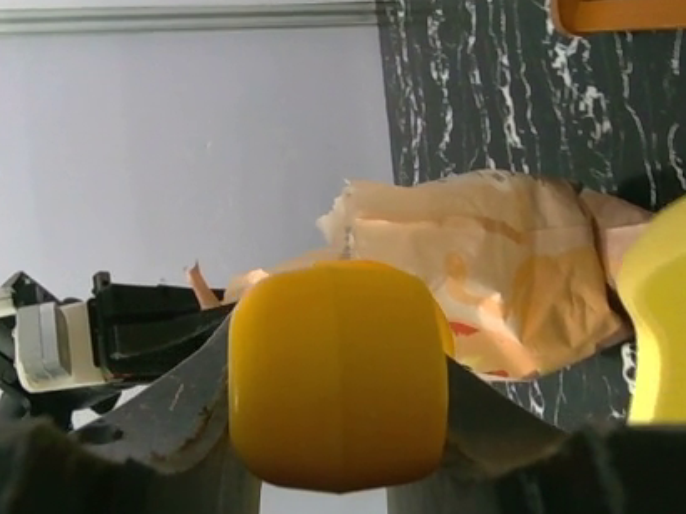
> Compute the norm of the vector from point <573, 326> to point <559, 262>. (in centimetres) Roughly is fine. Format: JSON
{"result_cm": 4}
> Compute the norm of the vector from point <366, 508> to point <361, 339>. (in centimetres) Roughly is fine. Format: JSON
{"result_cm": 103}
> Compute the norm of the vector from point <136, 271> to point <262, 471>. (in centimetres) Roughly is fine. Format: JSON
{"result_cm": 94}
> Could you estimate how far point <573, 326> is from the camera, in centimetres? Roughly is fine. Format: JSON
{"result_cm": 43}
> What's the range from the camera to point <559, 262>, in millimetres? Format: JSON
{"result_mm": 423}
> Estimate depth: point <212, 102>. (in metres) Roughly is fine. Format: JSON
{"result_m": 1.00}
